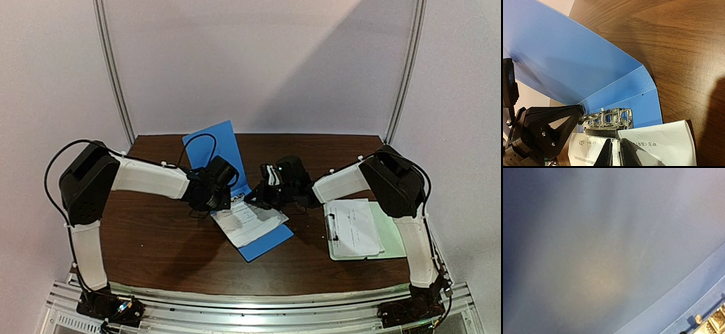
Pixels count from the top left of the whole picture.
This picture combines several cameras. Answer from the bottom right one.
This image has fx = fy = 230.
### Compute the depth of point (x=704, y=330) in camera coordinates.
10.5 cm

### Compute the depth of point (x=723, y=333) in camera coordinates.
10.6 cm

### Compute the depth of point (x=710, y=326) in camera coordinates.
10.6 cm

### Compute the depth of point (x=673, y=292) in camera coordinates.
11.1 cm

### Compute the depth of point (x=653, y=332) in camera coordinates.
10.4 cm

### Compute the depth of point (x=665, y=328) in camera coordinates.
10.5 cm

